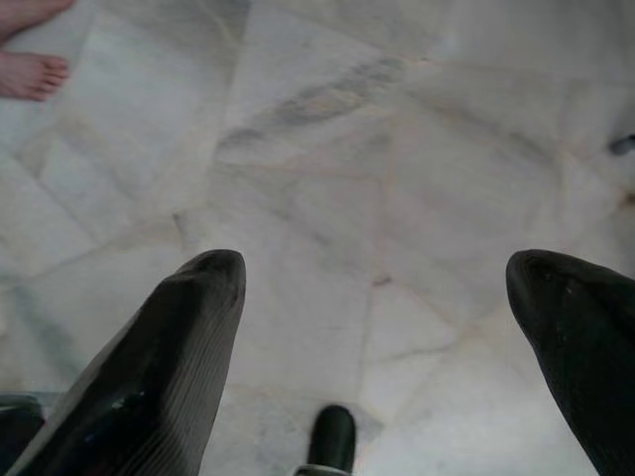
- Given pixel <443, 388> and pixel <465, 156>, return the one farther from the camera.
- pixel <465, 156>
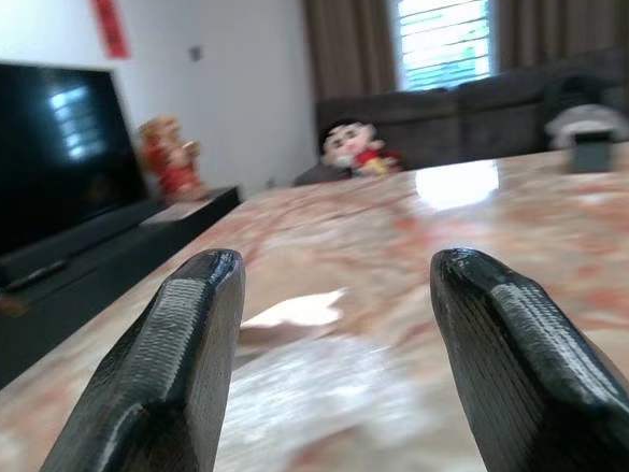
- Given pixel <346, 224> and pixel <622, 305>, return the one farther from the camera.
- pixel <346, 224>
